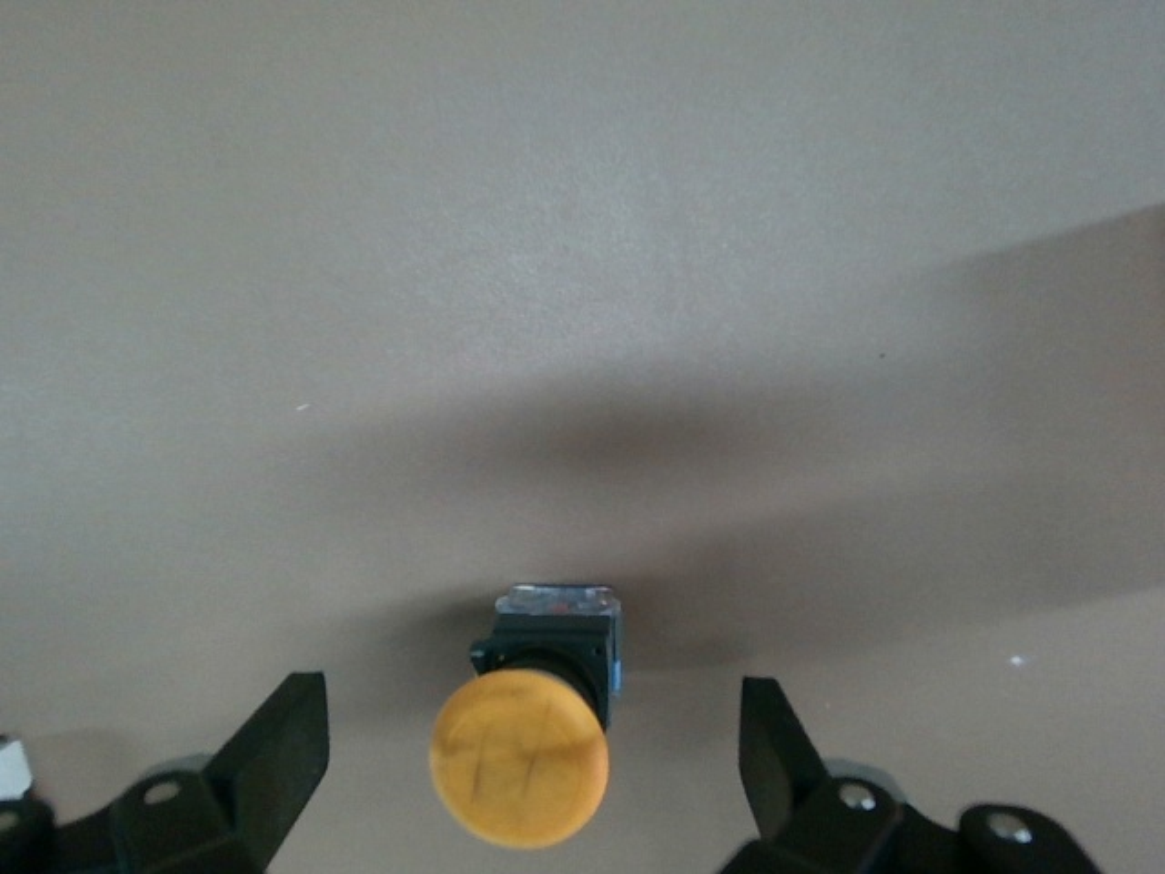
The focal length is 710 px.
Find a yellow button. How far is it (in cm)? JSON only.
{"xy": [519, 765], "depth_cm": 14.3}
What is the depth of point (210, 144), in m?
0.211
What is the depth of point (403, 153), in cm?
20.9
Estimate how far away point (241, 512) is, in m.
0.225
